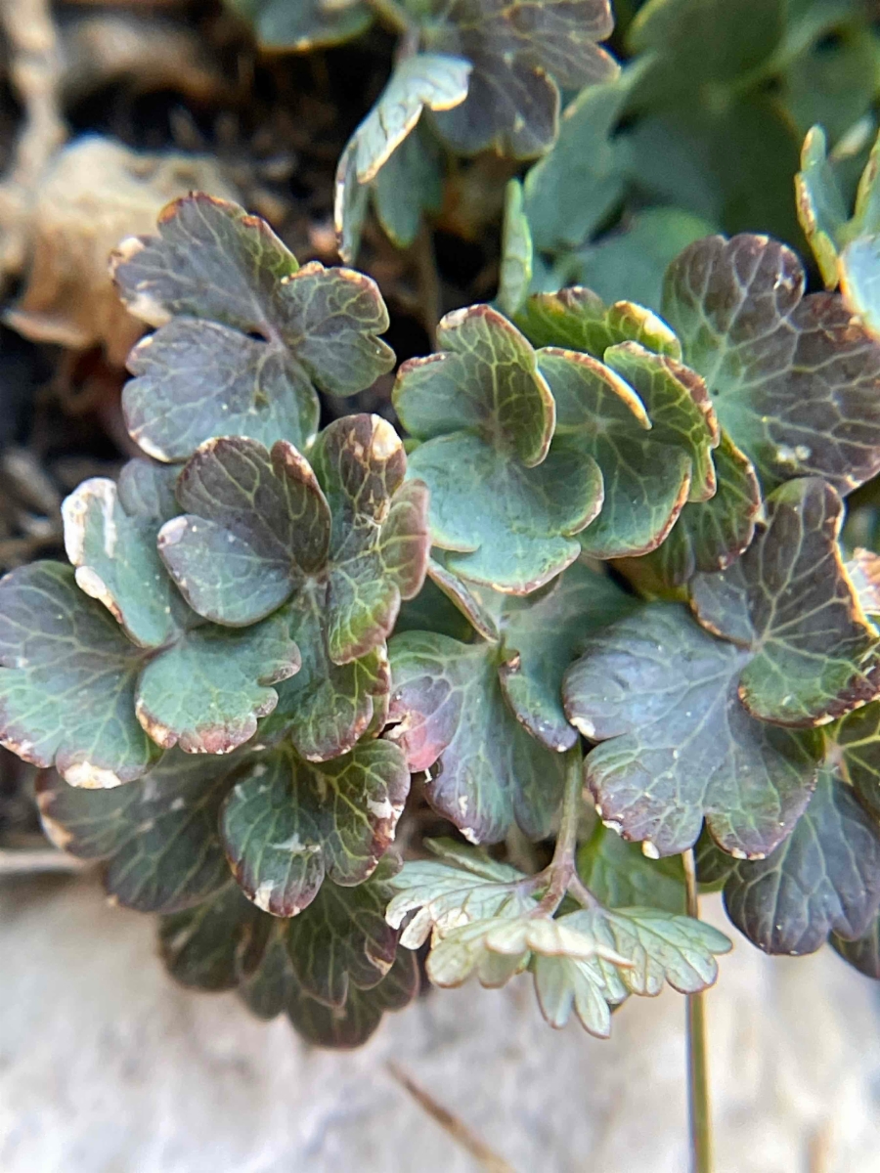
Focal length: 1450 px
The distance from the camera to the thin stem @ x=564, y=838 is 5.6 inches.
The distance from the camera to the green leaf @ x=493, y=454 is 5.7 inches.
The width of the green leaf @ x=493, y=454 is 0.7 inches.
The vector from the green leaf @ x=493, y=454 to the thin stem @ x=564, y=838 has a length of 1.5 inches.
